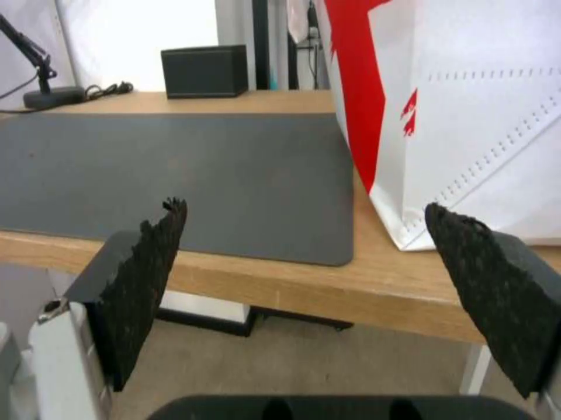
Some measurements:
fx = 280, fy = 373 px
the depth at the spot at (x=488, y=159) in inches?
7.2 inches
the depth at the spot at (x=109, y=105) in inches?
29.3 inches
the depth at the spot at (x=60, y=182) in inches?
13.6 inches
